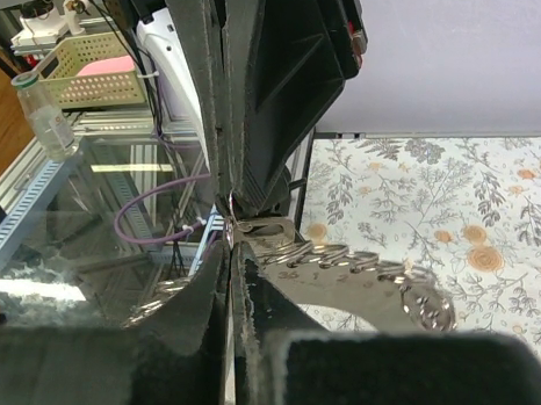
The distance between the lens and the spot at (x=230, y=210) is 16.0 centimetres.
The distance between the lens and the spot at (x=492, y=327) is 51.2 centimetres.
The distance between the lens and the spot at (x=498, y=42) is 69.9 centimetres.
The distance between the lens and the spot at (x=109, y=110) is 96.6 centimetres.
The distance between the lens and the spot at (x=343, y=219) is 65.2 centimetres.
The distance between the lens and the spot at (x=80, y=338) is 3.3 centimetres.
